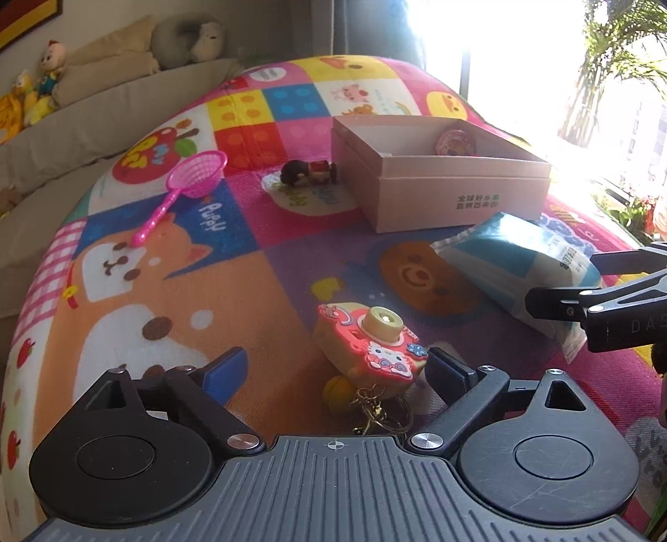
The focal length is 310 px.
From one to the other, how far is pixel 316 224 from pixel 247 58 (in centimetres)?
103.4

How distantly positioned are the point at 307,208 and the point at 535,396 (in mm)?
265

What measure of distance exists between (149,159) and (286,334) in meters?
0.353

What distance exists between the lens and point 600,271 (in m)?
0.184

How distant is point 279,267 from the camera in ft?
0.744

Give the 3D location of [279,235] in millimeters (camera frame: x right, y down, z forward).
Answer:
(-47, -34, 262)

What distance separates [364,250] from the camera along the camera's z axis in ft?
0.793

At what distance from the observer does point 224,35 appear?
91.8 cm

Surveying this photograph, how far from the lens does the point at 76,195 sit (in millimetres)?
619

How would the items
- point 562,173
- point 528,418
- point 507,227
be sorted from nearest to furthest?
point 528,418, point 507,227, point 562,173

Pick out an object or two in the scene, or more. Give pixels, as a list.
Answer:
- curtained window (520, 62)

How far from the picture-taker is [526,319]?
0.172m

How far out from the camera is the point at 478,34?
6.066ft

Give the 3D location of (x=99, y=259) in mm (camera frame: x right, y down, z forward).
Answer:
(-228, -15, 239)

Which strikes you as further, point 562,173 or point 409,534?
point 562,173

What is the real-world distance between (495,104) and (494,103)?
27mm

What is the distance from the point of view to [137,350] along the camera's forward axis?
16.2 centimetres

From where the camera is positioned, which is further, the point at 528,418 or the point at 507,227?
the point at 507,227
